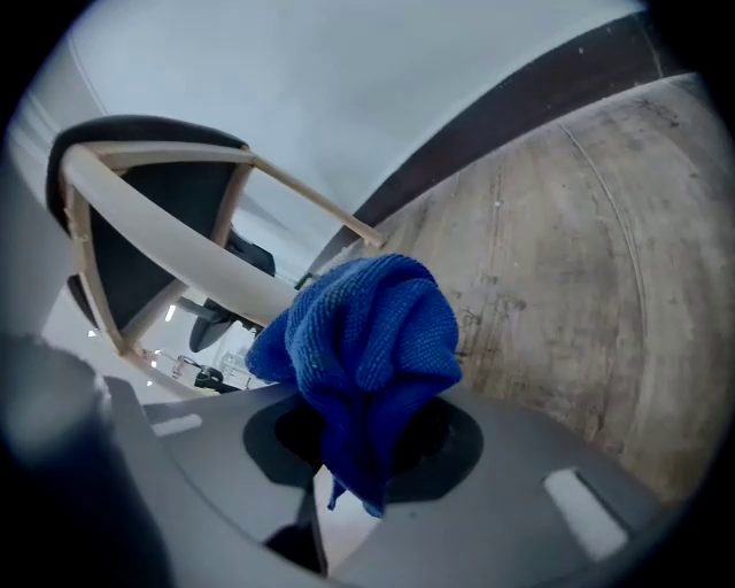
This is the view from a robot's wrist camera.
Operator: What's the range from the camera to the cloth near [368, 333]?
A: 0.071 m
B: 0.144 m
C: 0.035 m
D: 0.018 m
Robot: A
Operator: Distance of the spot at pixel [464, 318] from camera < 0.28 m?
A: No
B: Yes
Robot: B
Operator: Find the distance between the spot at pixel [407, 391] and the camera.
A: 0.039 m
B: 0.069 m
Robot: B
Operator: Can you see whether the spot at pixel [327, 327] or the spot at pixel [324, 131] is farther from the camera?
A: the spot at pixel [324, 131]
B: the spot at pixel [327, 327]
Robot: A
